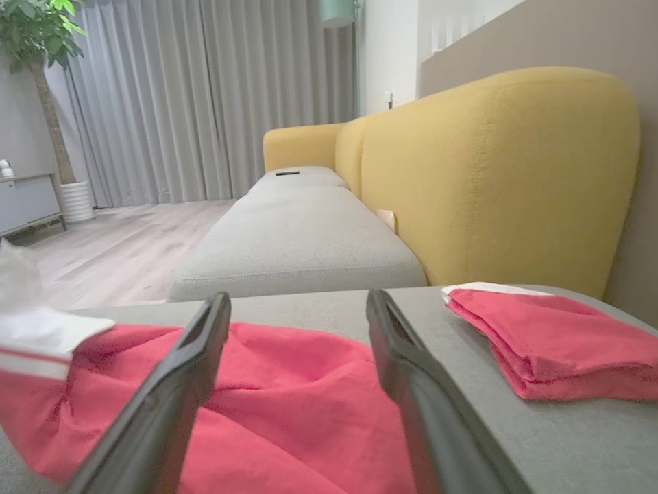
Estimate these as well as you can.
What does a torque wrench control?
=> How tightly a fastener is turned
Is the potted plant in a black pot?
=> No, the plant's pot is white.
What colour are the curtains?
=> The curtains are grey.
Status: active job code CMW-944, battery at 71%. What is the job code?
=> CMW-944
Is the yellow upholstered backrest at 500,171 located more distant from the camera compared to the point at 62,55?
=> No.
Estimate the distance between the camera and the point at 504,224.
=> 62 cm.
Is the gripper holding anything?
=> Nothing is clearly gripped; the open jaws are over a red cloth.
